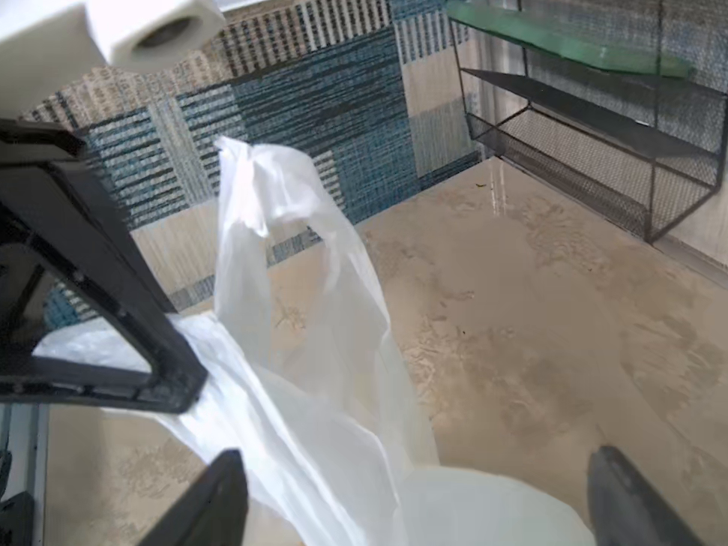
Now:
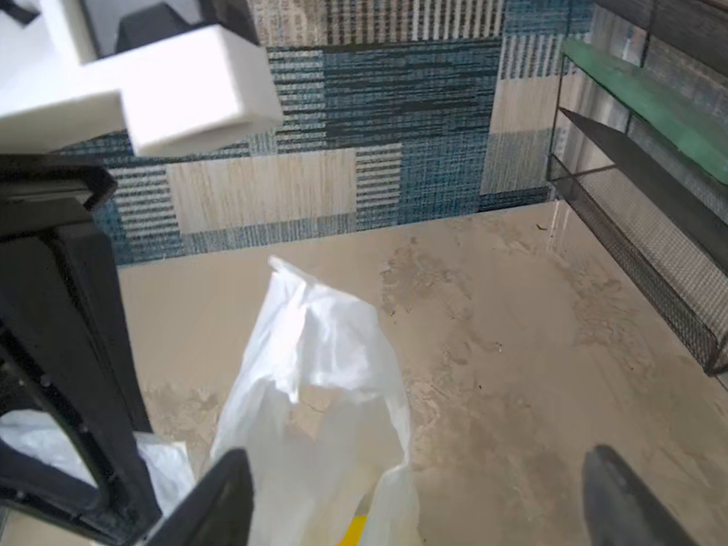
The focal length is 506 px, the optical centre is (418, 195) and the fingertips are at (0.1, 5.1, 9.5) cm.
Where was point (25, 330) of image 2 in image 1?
[51, 233]
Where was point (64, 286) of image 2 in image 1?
[71, 205]
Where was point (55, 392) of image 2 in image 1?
[89, 284]
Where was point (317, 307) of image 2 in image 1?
[261, 159]
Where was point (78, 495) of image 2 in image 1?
[129, 379]
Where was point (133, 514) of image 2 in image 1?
[183, 378]
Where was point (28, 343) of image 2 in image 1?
[57, 244]
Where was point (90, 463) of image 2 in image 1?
[134, 342]
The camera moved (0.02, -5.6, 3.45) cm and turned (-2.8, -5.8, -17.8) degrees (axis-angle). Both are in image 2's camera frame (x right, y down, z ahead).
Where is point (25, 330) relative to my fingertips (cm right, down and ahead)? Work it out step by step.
Match in image 1: (51, 233)
Lens distortion: small
Without the rotation = (51, 233) rotated by (2.8, 5.8, 17.8) degrees = (132, 108)
Parallax in y = 108 − 330 = -222 px
Pixels from centre = 108 − 195 = -87 px
Depth = (focal length × move down − pixels from centre × move ahead) ÷ parallax = (506 × (-5.6) − (-87) × 3.45) ÷ (-222) = (-2833.6 − (-300.15)) ÷ (-222) = -2533.45 ÷ (-222) = 11.4 cm
Right of the camera ≈ -8.9 cm
Down from the camera ≈ 2.8 cm
From the fingertips = (right, down, depth) − fingertips = (-8.9, 2.8, 11.4) − (0.1, 5.1, 9.5) = (-9.0, -2.3, 1.9) cm
Between the fingers? no
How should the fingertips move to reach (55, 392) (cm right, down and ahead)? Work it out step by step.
Match in image 1: (89, 284)
Lens distortion: small
Without the rotation = (89, 284) rotated by (2.8, 5.8, 17.8) degrees = (151, 164)
Parallax in y = 164 − 392 = -228 px
Pixels from centre = 164 − 195 = -31 px
Depth = (focal length × move down − pixels from centre × move ahead) ÷ parallax = (506 × (-5.6) − (-31) × 3.45) ÷ (-228) = (-2833.6 − (-106.95)) ÷ (-228) = -2726.65 ÷ (-228) = 12.0 cm
Right of the camera ≈ -8.7 cm
Down from the camera ≈ 4.3 cm
From the fingertips = (right, down, depth) − fingertips = (-8.7, 4.3, 12.0) − (0.1, 5.1, 9.5) = (-8.8, -0.8, 2.5) cm
Between the fingers? no
